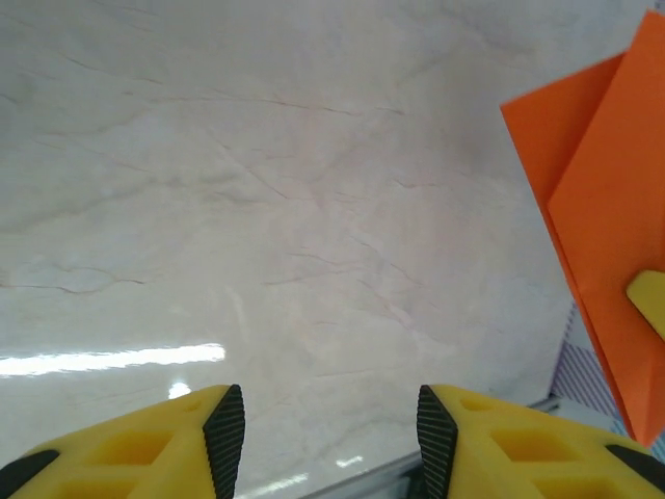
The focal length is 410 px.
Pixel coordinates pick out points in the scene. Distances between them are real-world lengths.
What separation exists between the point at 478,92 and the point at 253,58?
211mm

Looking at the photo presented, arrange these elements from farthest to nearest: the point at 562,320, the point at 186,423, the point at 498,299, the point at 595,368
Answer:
the point at 595,368, the point at 562,320, the point at 498,299, the point at 186,423

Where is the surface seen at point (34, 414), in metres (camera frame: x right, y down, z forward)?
(-0.122, 0.069, 0.169)

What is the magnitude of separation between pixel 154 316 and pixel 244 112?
0.357 feet

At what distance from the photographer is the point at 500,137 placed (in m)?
0.370

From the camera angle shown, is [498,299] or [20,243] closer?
[20,243]

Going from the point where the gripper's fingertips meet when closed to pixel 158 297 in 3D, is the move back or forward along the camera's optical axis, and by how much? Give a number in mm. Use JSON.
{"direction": "forward", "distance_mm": 101}

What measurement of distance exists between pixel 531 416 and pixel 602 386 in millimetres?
702

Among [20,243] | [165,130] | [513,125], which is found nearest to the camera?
[20,243]

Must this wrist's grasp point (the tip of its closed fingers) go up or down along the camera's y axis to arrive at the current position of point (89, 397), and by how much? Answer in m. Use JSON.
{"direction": "down", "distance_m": 0.031}

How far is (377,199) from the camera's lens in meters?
0.279

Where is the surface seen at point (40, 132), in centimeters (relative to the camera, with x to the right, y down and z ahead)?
(-10.7, -4.4, 15.1)

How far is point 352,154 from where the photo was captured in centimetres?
25.6

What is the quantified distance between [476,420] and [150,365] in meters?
0.172

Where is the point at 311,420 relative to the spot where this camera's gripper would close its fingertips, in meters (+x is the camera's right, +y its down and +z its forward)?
(-0.011, 0.083, 0.190)

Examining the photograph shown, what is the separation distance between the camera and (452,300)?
0.375 meters

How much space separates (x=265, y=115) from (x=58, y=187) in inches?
3.96

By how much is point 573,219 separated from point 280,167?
153 millimetres

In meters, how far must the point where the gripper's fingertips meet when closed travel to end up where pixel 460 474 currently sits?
0.033

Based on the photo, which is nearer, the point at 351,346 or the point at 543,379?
the point at 351,346

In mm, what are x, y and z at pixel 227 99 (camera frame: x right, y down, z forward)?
(-48, -73, 196)

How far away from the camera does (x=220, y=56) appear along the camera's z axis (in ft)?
0.620

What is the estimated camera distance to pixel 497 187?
385 millimetres

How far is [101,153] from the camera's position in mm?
165

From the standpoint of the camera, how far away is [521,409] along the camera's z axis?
0.075 metres

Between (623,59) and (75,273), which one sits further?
(623,59)

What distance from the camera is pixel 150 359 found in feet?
0.648
